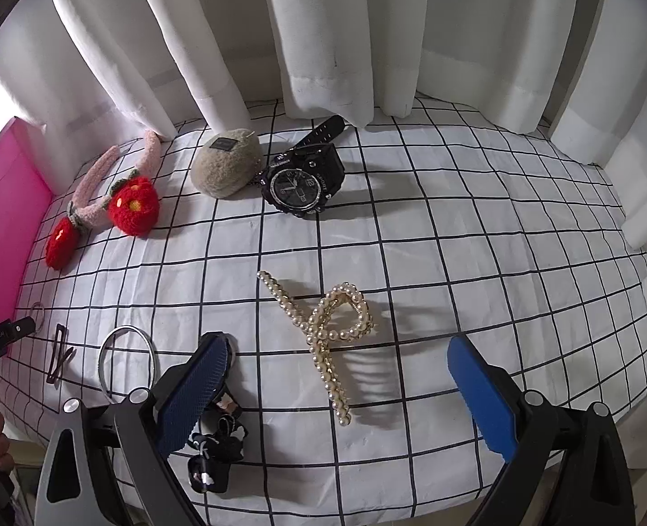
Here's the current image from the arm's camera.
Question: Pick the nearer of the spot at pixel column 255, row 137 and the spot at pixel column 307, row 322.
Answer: spot at pixel column 307, row 322

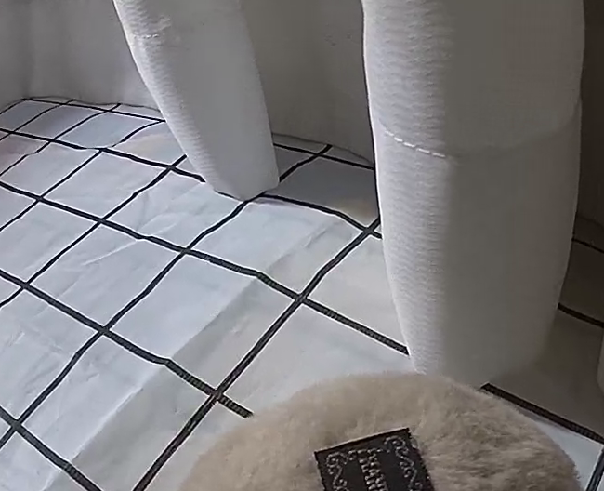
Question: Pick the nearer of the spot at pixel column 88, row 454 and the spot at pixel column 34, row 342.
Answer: spot at pixel column 88, row 454

